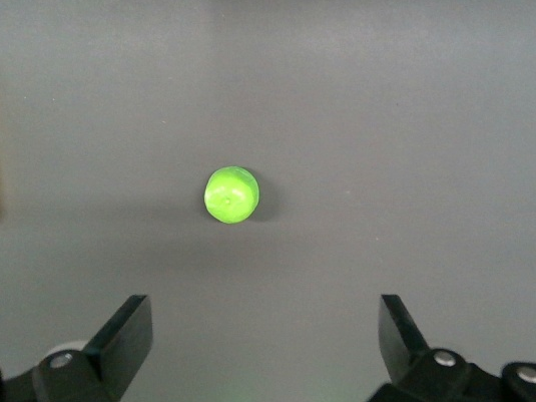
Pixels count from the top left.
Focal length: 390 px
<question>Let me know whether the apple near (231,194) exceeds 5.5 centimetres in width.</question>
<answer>yes</answer>
